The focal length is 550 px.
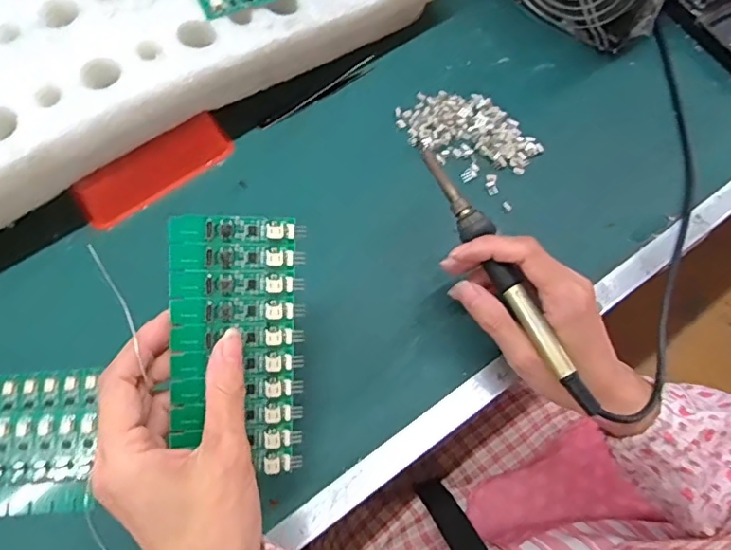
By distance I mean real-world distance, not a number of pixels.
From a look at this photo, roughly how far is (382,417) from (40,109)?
0.303m

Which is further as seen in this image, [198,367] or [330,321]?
[330,321]

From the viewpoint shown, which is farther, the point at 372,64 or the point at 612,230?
the point at 372,64

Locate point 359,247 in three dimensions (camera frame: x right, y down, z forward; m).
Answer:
(-0.005, -0.022, 0.430)

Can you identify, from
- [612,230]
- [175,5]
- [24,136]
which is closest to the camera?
[24,136]

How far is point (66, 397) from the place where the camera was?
37.9cm

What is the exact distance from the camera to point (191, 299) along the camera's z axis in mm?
282

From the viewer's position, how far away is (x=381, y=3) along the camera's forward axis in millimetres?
438

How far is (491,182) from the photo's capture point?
449 millimetres

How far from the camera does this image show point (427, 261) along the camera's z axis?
0.421m

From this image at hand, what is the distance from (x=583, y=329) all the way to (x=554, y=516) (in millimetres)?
219

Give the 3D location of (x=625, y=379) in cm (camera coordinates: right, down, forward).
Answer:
(17.1, 6.9, 36.3)

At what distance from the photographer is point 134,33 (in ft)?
1.250

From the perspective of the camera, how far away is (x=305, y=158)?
1.494 ft

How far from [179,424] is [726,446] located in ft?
1.111

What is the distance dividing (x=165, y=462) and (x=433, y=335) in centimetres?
21.0

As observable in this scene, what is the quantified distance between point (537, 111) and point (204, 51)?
273 millimetres

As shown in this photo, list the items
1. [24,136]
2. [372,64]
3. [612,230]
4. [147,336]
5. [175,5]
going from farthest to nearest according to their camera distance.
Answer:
[372,64] > [612,230] > [175,5] > [24,136] > [147,336]

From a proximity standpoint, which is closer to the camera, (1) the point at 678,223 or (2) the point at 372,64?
(1) the point at 678,223

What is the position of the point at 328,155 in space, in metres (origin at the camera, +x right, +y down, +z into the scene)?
(-0.031, -0.098, 0.456)

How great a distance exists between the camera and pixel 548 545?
1.399ft

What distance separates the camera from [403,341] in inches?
15.90

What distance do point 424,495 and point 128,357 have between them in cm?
31.9
